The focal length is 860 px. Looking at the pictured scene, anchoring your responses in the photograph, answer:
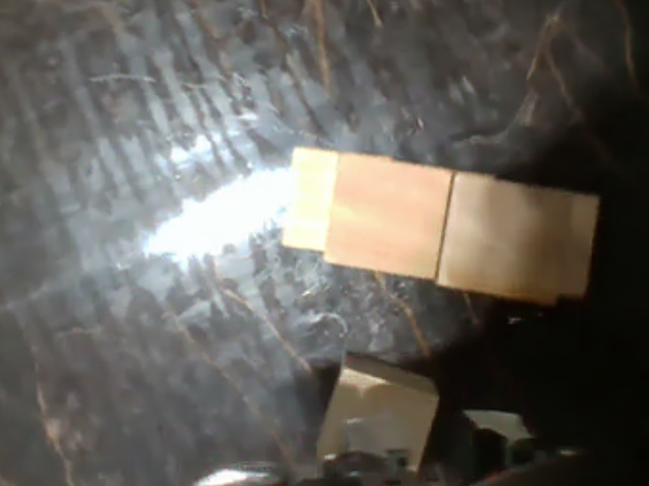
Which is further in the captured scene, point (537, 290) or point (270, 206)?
point (270, 206)

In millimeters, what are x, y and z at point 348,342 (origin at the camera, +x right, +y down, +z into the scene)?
(8, 33, 286)

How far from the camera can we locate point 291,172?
0.256m

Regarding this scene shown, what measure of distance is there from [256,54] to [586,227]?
118mm

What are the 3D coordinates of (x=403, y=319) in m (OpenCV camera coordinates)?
(0.026, 0.025, 0.285)

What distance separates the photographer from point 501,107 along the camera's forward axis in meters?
0.282

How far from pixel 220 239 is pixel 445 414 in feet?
0.307

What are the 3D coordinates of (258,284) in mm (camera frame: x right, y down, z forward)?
(-22, 14, 286)

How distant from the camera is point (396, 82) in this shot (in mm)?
283

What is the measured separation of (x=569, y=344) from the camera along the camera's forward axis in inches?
11.15

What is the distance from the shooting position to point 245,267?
28.6 cm

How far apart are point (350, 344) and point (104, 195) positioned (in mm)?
96

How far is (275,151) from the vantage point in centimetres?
28.5

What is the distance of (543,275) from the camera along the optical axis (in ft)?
0.778

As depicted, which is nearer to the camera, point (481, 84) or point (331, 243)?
point (331, 243)

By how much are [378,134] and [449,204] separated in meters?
0.065

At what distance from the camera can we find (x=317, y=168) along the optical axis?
0.254 m

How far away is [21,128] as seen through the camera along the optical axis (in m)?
0.287

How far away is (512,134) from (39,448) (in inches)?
7.47

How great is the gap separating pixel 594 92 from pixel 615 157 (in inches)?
0.86

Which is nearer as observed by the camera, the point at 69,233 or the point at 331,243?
the point at 331,243
